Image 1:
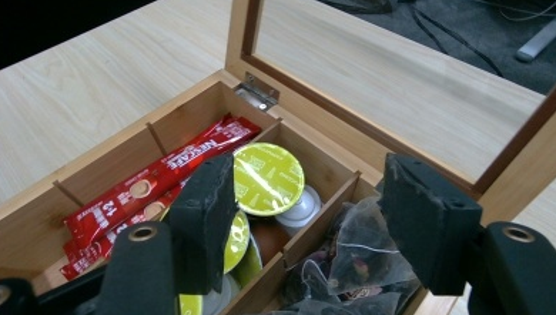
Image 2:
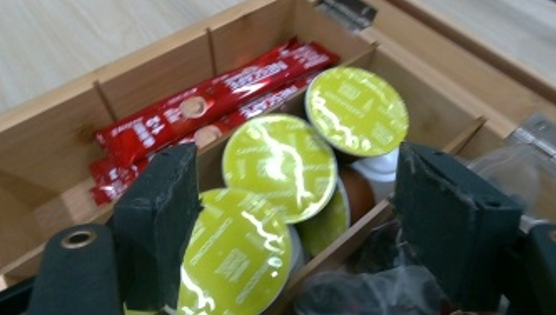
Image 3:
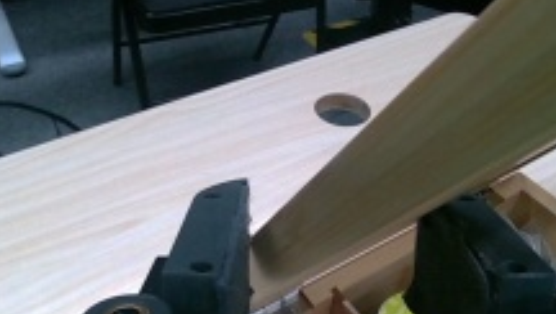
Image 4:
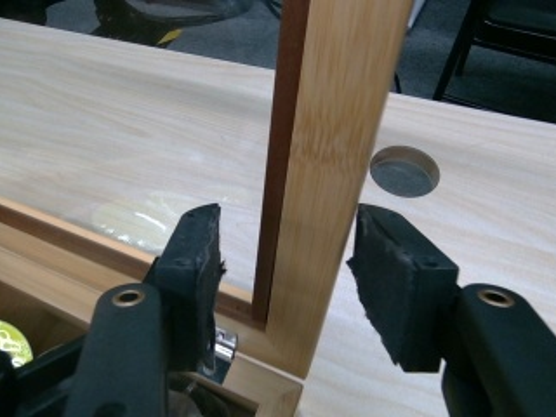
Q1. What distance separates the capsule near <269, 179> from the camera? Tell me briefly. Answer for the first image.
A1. Maybe 0.198 m.

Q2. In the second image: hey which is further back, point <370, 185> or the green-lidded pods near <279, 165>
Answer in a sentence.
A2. The farther one is point <370, 185>.

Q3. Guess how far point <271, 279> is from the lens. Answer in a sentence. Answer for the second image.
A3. It's roughly 0.130 m from the lens.

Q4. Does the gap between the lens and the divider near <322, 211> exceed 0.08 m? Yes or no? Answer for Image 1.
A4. Yes.

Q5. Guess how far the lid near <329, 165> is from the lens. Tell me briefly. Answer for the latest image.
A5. Depth: 0.090 m.

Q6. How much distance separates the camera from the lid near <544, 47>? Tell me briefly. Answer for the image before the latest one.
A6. Somewhere near 0.049 m.

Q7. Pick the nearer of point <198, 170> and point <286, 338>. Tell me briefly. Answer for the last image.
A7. Point <286, 338>, I think.

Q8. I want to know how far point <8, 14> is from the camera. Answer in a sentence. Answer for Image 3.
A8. The depth is 1.884 m.

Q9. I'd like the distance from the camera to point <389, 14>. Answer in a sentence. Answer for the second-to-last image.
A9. That's 1.678 m.

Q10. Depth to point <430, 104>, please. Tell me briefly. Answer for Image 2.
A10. Roughly 0.197 m.

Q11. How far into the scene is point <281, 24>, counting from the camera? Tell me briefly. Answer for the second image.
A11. Approximately 0.245 m.

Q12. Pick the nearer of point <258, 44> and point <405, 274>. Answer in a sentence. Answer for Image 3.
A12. It's point <405, 274>.

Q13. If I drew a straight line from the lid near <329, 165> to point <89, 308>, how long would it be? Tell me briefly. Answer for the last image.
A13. Straight line: 0.121 m.

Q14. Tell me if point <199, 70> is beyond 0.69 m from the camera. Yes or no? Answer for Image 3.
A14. Yes.

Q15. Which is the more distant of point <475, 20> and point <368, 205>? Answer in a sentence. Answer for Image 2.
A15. Point <475, 20> lies farther out.

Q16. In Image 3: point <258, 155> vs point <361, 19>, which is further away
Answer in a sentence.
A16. Point <361, 19> lies farther out.

